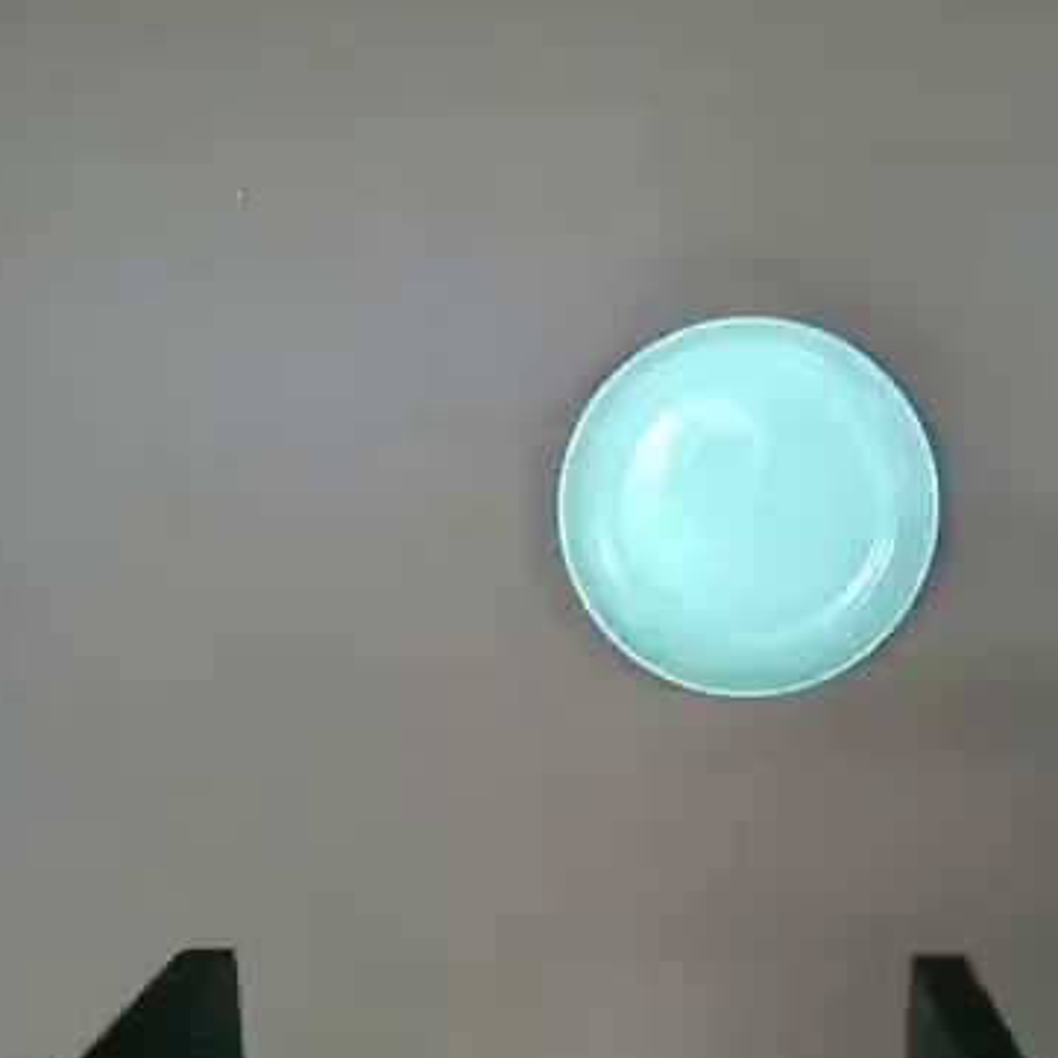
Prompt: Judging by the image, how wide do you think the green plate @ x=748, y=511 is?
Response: ~199mm

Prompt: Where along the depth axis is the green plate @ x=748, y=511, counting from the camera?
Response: ~612mm

